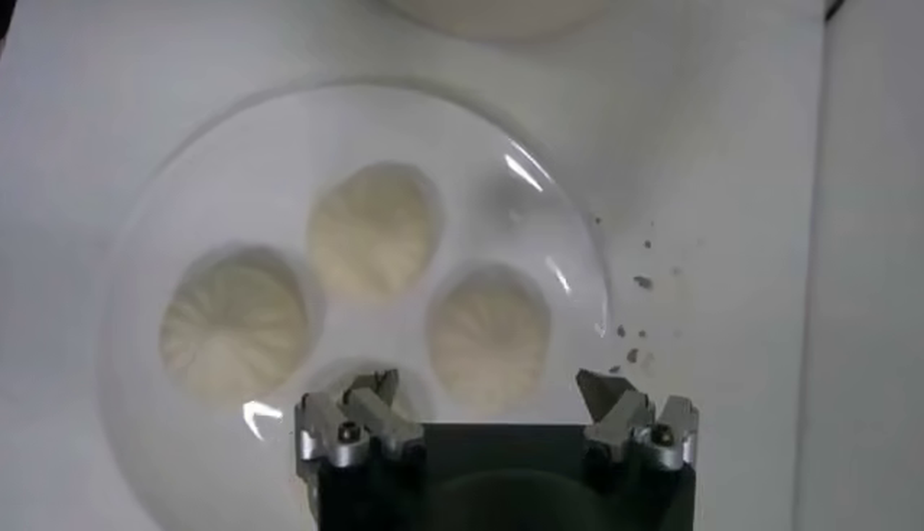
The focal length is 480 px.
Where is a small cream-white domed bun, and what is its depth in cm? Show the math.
Position in the image: (373, 221)
Opposite edges: (357, 173), (387, 299)
Apparent size = √((387 - 357)² + (299 - 173)²) = 130 px
Real size ≈ 8.7 cm
Distance from the camera = focal length · real size / apparent size = 480 · 8.7 / 130 = 32.1 cm
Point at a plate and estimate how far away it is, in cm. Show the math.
Position in the image: (204, 458)
Opposite edges: (97, 382), (569, 202)
Apparent size = √((569 - 97)² + (382 - 202)²) = 505 px
Real size ≈ 31.6 cm
Distance from the camera = focal length · real size / apparent size = 480 · 31.6 / 505 = 30.0 cm
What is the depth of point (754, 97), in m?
0.39
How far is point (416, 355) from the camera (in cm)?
32.0
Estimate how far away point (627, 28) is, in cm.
37.7
